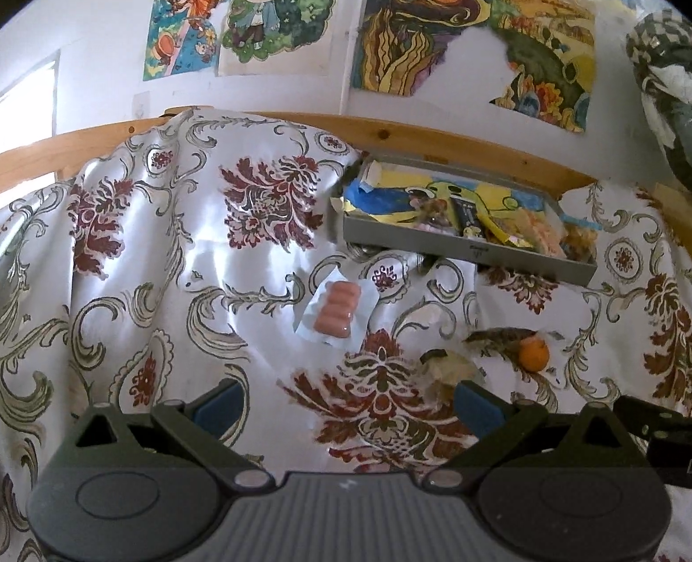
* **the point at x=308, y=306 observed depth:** 0.336 metres
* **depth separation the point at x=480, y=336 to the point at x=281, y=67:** 0.284 metres
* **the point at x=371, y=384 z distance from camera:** 0.275 metres
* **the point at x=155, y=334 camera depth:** 0.229 metres
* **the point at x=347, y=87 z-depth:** 0.607 metres
